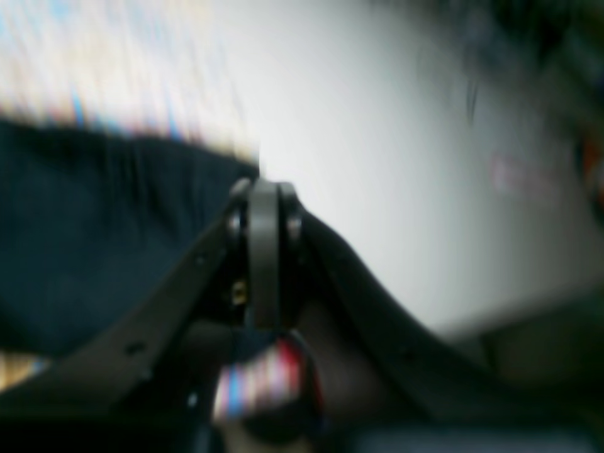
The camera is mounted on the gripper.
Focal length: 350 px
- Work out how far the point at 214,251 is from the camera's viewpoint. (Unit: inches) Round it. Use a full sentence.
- The distance between the lens and the point at 214,251 is 3 inches.
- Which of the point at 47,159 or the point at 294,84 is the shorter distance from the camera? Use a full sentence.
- Checking the point at 47,159 against the point at 294,84, the one with less depth is the point at 47,159.
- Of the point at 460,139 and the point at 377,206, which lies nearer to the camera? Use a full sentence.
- Comparing the point at 460,139 and the point at 377,206, the smaller distance from the camera belongs to the point at 377,206.
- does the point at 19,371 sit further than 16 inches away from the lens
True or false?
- False
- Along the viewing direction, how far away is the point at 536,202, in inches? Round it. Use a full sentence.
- The camera is separated from the point at 536,202 by 22 inches.
